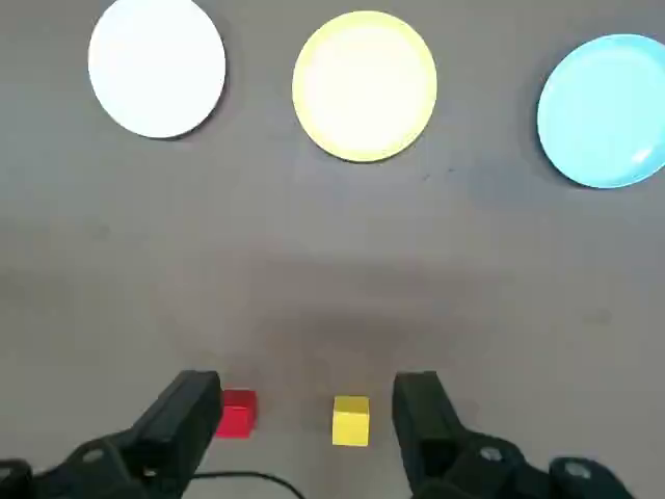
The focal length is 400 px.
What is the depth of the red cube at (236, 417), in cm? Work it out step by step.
Physical span ~ 6.7 cm
Edge pixels: (236, 389), (236, 438)
Span in the image = 438 - 389 = 49 px
Depth = focal length * physical span / span in the image = 400 * 6.7 / 49 = 54.7 cm
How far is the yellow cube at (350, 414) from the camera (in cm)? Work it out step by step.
Physical span ~ 6.7 cm
Edge pixels: (350, 395), (350, 446)
Span in the image = 446 - 395 = 51 px
Depth = focal length * physical span / span in the image = 400 * 6.7 / 51 = 52.5 cm
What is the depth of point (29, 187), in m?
0.571
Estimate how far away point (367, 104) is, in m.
0.525
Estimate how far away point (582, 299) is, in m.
0.554
